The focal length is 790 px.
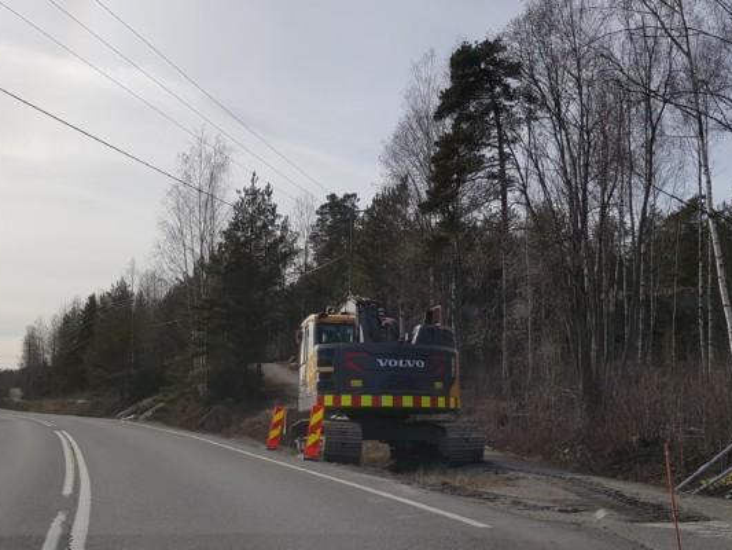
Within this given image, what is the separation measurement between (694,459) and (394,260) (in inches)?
1147

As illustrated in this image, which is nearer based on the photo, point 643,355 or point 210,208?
point 643,355

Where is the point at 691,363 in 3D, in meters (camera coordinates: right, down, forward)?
(6.73, 1.83, 16.35)

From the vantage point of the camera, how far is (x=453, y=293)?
38.4 metres

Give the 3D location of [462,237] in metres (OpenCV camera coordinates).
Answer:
(4.09, -1.61, 33.67)

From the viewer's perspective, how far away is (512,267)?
30.7 metres

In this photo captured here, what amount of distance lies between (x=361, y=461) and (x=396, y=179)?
77.5 feet

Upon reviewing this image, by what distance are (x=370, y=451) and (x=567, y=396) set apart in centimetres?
546

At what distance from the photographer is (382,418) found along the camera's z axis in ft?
58.8

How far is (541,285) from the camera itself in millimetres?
29862

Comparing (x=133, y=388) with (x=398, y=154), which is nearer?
(x=398, y=154)

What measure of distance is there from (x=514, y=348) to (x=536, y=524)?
3197cm

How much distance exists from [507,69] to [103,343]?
55.4m

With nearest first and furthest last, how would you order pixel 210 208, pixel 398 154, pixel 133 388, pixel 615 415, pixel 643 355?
pixel 615 415, pixel 643 355, pixel 398 154, pixel 210 208, pixel 133 388

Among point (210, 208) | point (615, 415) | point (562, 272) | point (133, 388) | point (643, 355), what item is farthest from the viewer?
point (133, 388)

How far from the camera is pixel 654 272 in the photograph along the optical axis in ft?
135

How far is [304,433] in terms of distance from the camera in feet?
67.7

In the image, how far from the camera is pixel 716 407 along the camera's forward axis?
13.5m

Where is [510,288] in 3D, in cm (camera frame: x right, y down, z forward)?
(672, 61, 3685)

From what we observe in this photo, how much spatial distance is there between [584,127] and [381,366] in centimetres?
1002

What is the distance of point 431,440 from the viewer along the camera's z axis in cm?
1703

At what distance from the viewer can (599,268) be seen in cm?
2537

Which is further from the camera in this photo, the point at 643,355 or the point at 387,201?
the point at 387,201
